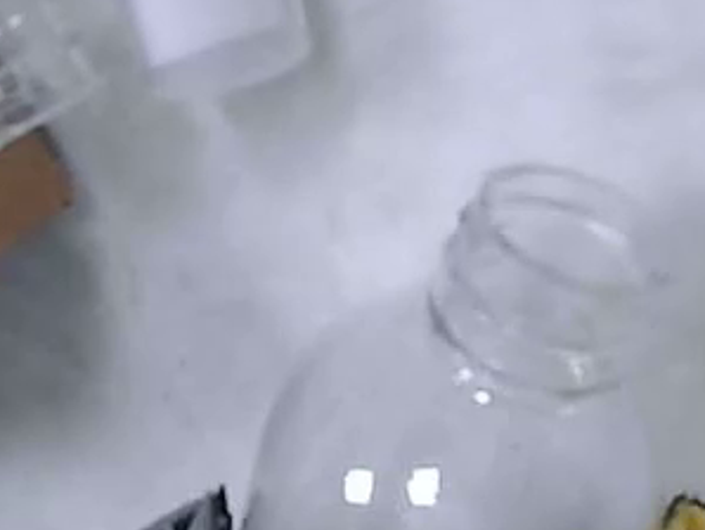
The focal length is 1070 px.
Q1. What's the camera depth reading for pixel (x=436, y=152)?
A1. 12.9 centimeters.

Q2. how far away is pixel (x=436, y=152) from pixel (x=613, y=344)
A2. 3.1 centimeters.

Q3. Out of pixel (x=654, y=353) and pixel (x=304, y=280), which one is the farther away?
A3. Pixel (x=304, y=280).

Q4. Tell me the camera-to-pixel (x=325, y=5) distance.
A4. 12.7 centimeters.

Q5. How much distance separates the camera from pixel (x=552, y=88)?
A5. 11.8 centimeters.

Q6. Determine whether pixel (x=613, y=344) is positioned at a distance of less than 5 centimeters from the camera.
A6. No.

